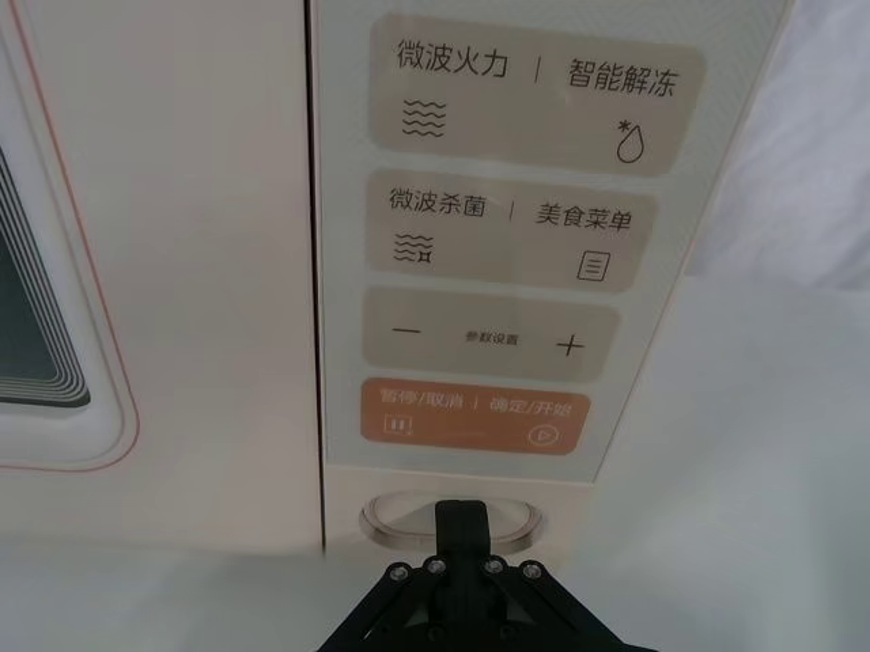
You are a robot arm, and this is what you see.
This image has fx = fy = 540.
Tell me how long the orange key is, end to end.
Approx. 58 mm
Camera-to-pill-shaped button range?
Approx. 164 mm
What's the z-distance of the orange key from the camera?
Approx. 139 mm
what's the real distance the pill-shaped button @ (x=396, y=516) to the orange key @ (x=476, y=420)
Approx. 48 mm
